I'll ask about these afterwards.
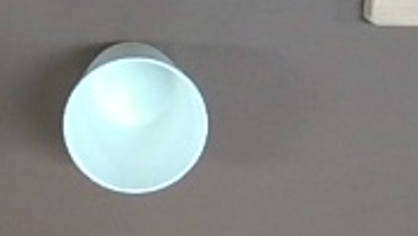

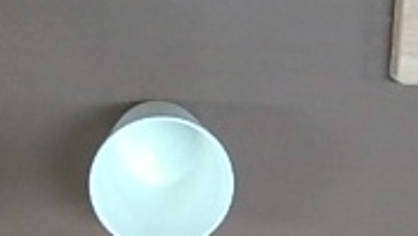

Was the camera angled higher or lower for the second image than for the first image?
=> higher
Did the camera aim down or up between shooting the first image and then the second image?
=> up
